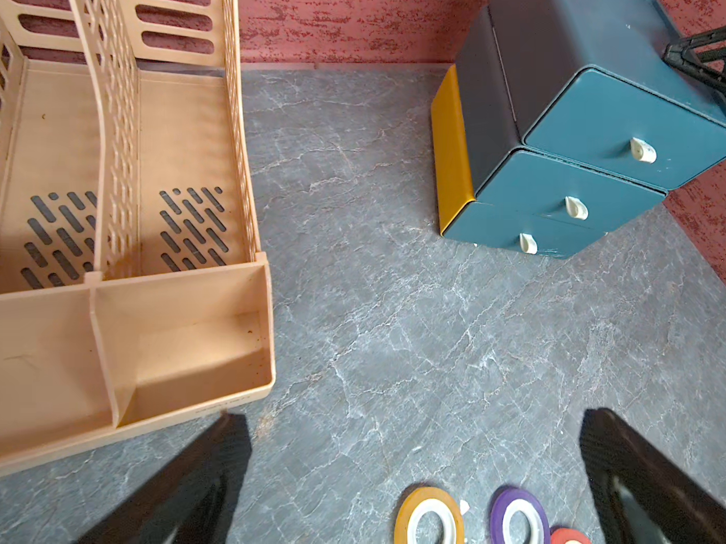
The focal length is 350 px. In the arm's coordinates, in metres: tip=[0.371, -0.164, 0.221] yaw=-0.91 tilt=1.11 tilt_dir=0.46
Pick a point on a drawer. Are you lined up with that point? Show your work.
Drawer: pixel (532, 184)
Where the gripper would land if lowered straight down: (306, 463)
Gap right in the picture: about 0.158 m
Gap up in the picture: about 0.208 m
Picture right, in the arm's axes = (cos(yaw), sin(yaw)) = (cos(-0.91), sin(-0.91)) = (0.614, -0.790)
Picture up, in the arm's axes = (-sin(yaw), cos(yaw)) = (0.790, 0.614)
Move = gap right * picture right + gap up * picture up = 0.158 * (0.614, -0.790) + 0.208 * (0.790, 0.614) = (0.261, 0.003) m
Target = tip + move = (0.371, -0.164) + (0.261, 0.003) = (0.632, -0.161) m
Distance to move = sqrt(0.261^2 + 0.003^2) = 0.261 m
Lined up (within 0.02 m)? 0.261 >= 0.02, so no
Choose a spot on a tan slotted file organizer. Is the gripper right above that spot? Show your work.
Tan slotted file organizer: pixel (98, 319)
Where the gripper would land if lowered straight down: (306, 463)
Gap right in the picture: about -0.126 m
Gap up in the picture: about 0.053 m
Picture right, in the arm's axes = (cos(yaw), sin(yaw)) = (cos(-0.91), sin(-0.91)) = (0.614, -0.790)
Picture up, in the arm's axes = (-sin(yaw), cos(yaw)) = (0.790, 0.614)
Move = gap right * picture right + gap up * picture up = -0.126 * (0.614, -0.790) + 0.053 * (0.790, 0.614) = (-0.035, 0.132) m
Target = tip + move = (0.371, -0.164) + (-0.035, 0.132) = (0.336, -0.032) m
Distance to move = sqrt((-0.035)^2 + 0.132^2) = 0.137 m
Lined up (within 0.02 m)? 0.137 >= 0.02, so no
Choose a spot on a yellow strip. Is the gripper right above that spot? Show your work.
Yellow strip: pixel (456, 193)
Where the gripper would land if lowered straight down: (306, 463)
Gap right in the picture: about 0.109 m
Gap up in the picture: about 0.228 m
Picture right, in the arm's axes = (cos(yaw), sin(yaw)) = (cos(-0.91), sin(-0.91)) = (0.614, -0.790)
Picture up, in the arm's axes = (-sin(yaw), cos(yaw)) = (0.790, 0.614)
Move = gap right * picture right + gap up * picture up = 0.109 * (0.614, -0.790) + 0.228 * (0.790, 0.614) = (0.247, 0.054) m
Target = tip + move = (0.371, -0.164) + (0.247, 0.054) = (0.618, -0.110) m
Distance to move = sqrt(0.247^2 + 0.054^2) = 0.253 m
Lined up (within 0.02 m)? 0.253 >= 0.02, so no
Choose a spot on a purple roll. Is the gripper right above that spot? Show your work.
Purple roll: pixel (515, 501)
Where the gripper would land if lowered straight down: (306, 463)
Gap right in the picture: about 0.175 m
Gap up in the picture: about -0.023 m
Picture right, in the arm's axes = (cos(yaw), sin(yaw)) = (cos(-0.91), sin(-0.91)) = (0.614, -0.790)
Picture up, in the arm's axes = (-sin(yaw), cos(yaw)) = (0.790, 0.614)
Move = gap right * picture right + gap up * picture up = 0.175 * (0.614, -0.790) + (-0.023) * (0.790, 0.614) = (0.089, -0.152) m
Target = tip + move = (0.371, -0.164) + (0.089, -0.152) = (0.460, -0.316) m
Distance to move = sqrt(0.089^2 + (-0.152)^2) = 0.176 m
Lined up (within 0.02 m)? 0.176 >= 0.02, so no
